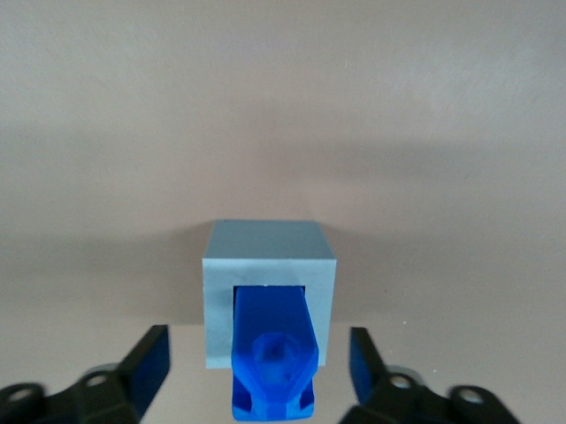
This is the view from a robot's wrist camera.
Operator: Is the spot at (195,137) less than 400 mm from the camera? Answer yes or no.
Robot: yes
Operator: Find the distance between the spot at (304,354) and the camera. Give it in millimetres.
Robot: 169 mm
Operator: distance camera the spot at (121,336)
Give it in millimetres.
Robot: 326 mm
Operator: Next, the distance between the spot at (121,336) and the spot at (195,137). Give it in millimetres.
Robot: 205 mm
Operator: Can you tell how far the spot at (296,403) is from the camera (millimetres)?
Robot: 168 mm
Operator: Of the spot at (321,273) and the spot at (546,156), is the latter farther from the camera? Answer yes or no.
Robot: yes
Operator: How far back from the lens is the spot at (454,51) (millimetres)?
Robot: 277 mm
